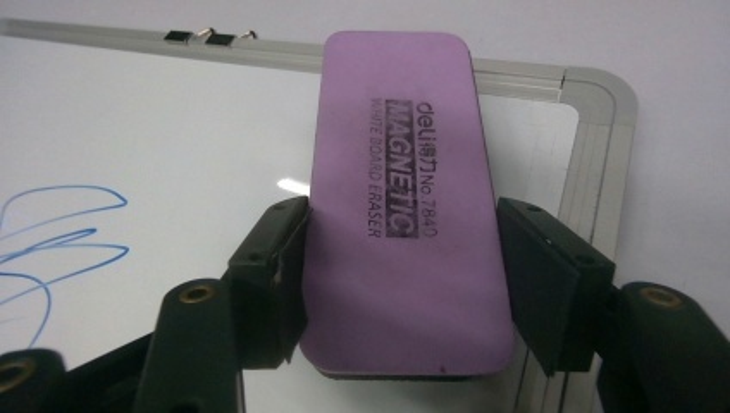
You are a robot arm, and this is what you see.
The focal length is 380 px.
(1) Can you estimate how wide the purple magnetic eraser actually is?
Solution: approx. 4.3 centimetres
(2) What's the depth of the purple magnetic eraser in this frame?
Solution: approx. 8.1 centimetres
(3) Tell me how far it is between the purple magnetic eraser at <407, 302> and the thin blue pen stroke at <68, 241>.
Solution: approx. 17.3 centimetres
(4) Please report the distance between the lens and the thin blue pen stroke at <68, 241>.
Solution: approx. 17.2 centimetres
